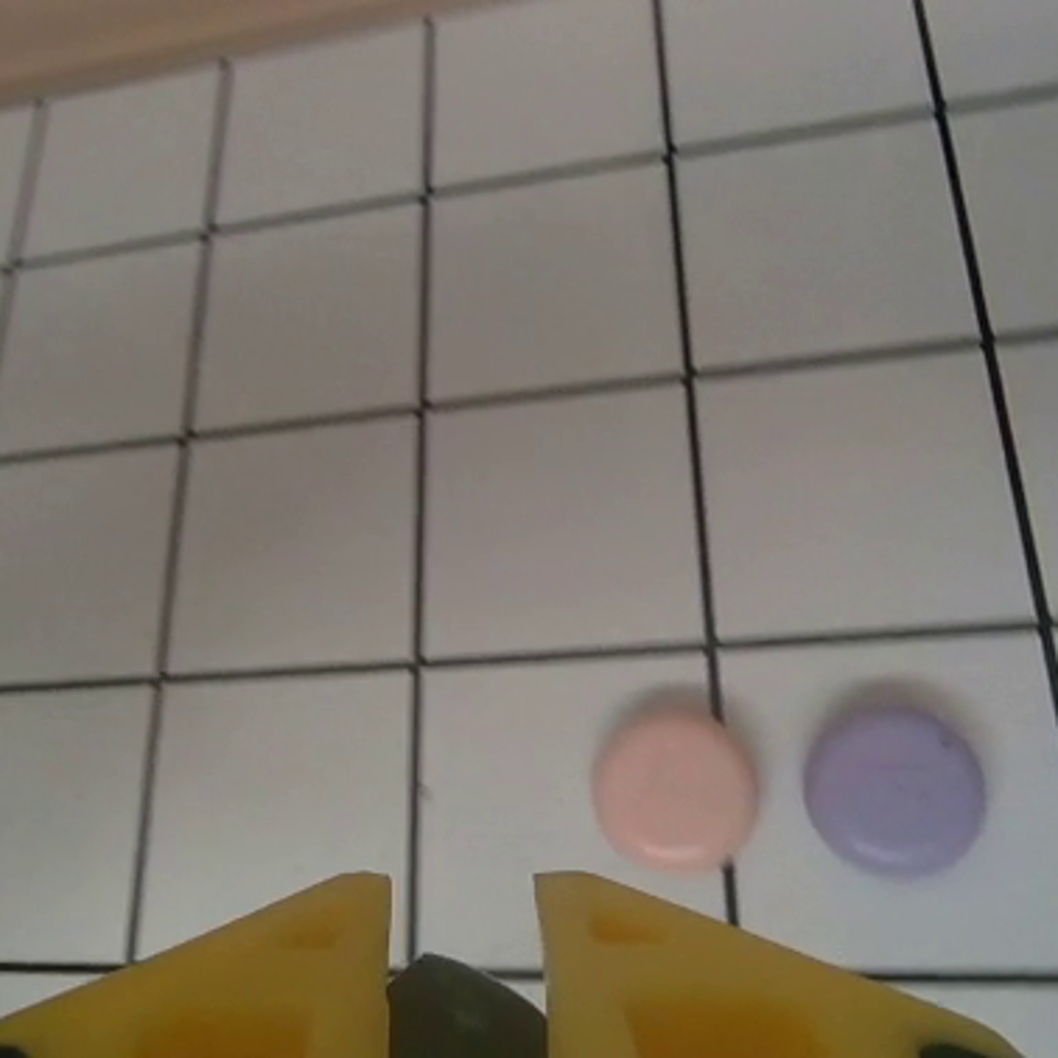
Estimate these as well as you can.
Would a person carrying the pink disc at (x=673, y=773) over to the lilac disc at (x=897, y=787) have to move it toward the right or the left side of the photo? right
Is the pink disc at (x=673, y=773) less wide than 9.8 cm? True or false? true
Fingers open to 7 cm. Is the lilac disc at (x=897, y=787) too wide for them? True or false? false
